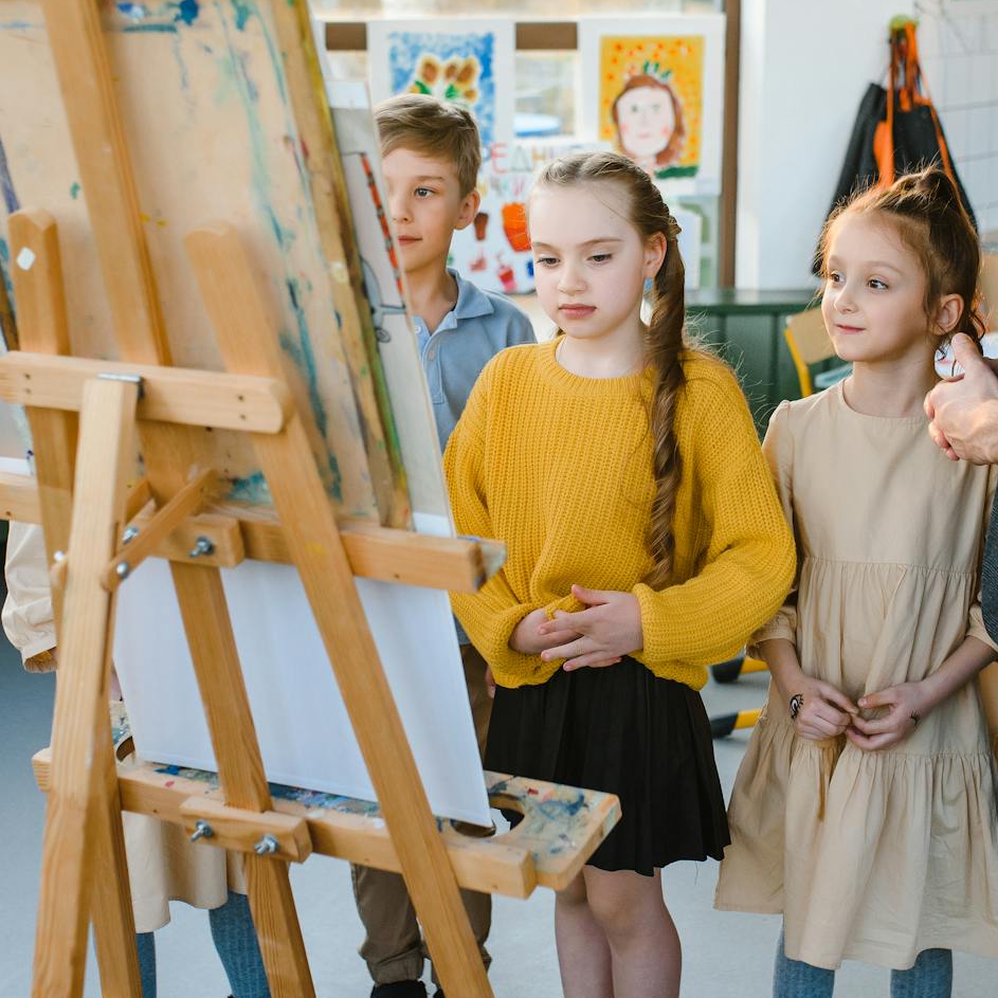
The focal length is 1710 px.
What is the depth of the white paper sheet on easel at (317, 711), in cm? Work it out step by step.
Endpoints: (114, 642), (470, 711)
Physical span ≈ 31.9 cm
Span in pixels = sqrt((470 - 114)^2 + (711 - 642)^2) = 363 px
Distance = focal length * physical span / span in pixels = 1710 * 31.9 / 363 = 150.3 cm
